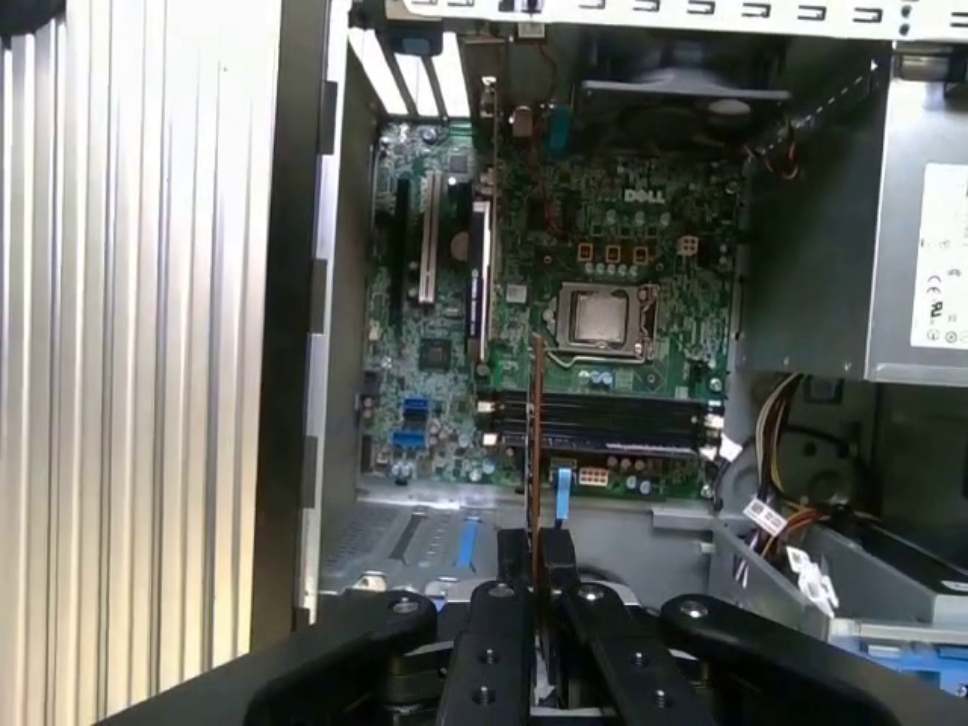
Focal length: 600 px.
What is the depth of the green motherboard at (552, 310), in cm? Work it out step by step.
True span ≈ 24.4 cm
Edge pixels: (368, 298), (729, 322)
Span in the image = √((729 − 368)² + (322 − 298)²) = 362 px
Distance = focal length × true span / span in the image = 600 × 24.4 / 362 = 40.4 cm
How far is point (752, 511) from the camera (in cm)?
38.3
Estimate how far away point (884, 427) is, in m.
0.398
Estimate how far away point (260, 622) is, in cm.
26.0
